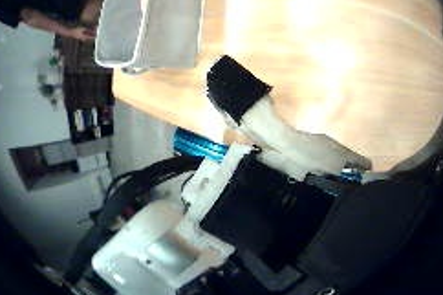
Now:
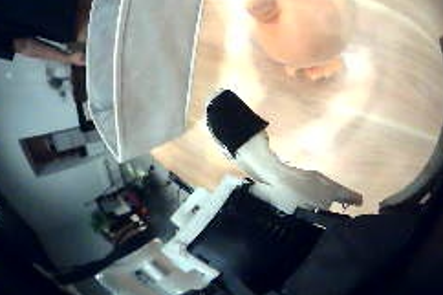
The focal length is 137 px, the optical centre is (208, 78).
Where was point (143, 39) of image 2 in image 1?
out of view
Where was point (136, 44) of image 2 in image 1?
out of view
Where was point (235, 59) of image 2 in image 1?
out of view
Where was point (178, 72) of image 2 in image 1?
out of view
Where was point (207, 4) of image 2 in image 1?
out of view
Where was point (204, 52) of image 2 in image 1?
out of view
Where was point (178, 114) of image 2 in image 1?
[191, 38]
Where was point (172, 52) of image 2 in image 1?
out of view
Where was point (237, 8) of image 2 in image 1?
out of view
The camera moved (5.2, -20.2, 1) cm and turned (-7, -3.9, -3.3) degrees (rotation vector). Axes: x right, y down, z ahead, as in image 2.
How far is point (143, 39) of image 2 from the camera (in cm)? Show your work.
In image 1: out of view, so can't triangulate
Depth by eye ~ 17.7 cm
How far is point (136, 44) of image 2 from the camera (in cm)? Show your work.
In image 1: out of view, so can't triangulate
Depth by eye ~ 17.0 cm
